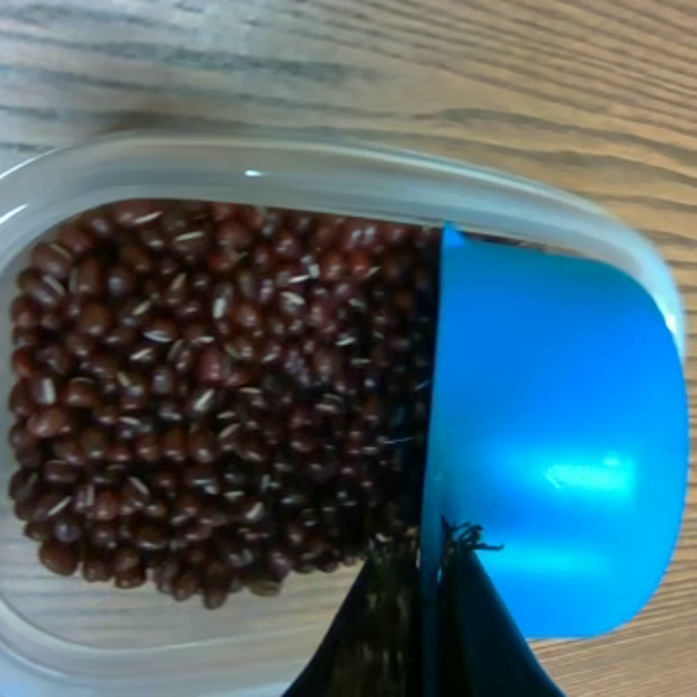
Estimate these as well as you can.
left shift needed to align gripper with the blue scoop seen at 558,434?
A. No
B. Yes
A
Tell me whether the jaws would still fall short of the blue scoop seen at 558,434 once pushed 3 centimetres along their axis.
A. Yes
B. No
B
